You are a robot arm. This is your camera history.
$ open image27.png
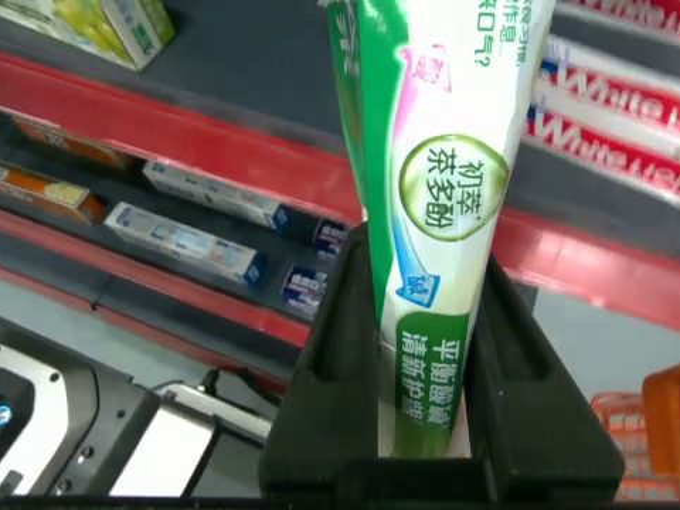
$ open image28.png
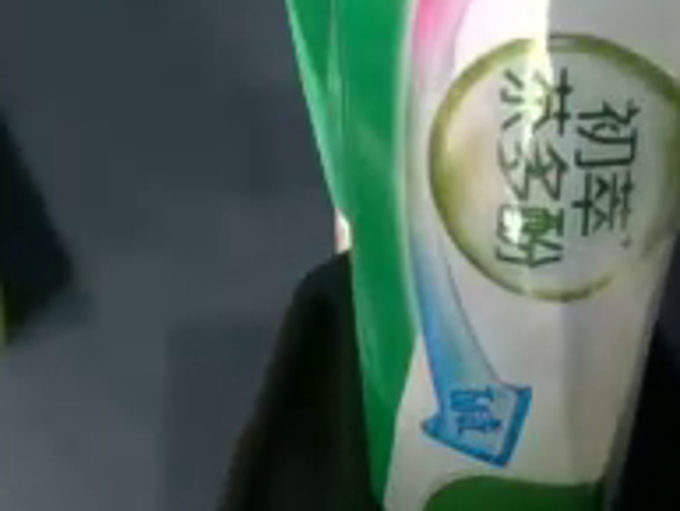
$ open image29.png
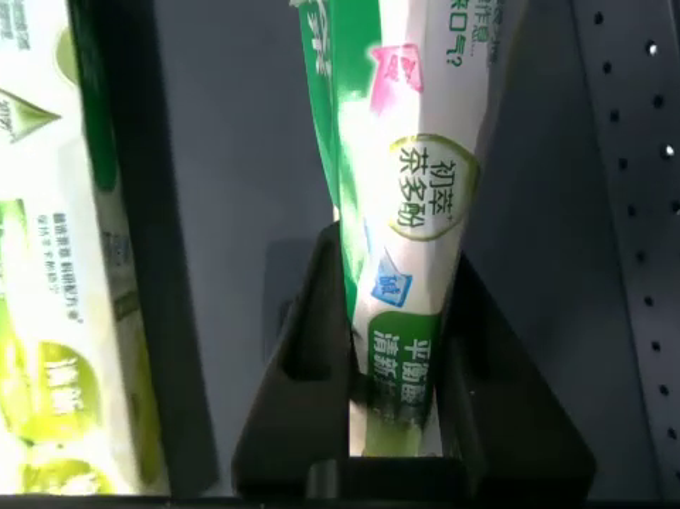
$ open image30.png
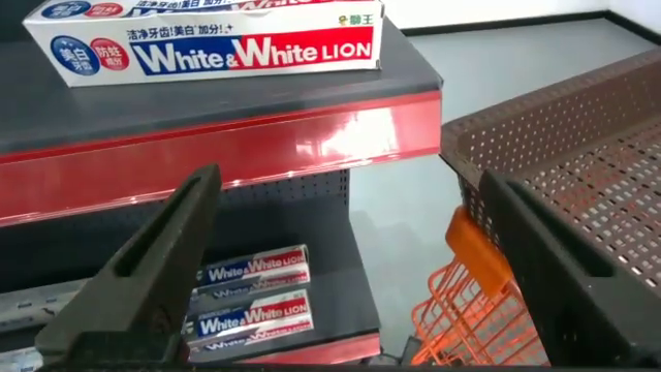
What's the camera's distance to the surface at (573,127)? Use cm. 33.9 centimeters
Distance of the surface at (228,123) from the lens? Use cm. 20.4 centimeters
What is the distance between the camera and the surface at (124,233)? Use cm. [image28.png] 26.0 centimeters
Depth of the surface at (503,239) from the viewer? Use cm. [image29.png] 23.4 centimeters
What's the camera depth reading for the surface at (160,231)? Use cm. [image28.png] 26.2 centimeters
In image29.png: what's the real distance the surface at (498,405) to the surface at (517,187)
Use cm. 18.1 centimeters
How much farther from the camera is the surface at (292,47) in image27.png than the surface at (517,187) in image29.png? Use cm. 5.8 centimeters
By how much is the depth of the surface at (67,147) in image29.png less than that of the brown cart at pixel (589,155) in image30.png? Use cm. 21.6 centimeters
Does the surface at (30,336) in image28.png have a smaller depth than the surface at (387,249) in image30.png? yes
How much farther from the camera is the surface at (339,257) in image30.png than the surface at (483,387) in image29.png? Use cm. 52.1 centimeters
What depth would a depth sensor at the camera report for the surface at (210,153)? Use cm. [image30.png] 20.8 centimeters
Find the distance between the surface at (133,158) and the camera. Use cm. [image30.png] 20.2 centimeters
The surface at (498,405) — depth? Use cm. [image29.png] 7.5 centimeters
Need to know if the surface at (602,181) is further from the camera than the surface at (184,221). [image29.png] yes
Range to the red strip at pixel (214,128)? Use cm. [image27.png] 28.2 centimeters
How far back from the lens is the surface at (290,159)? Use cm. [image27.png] 27.6 centimeters
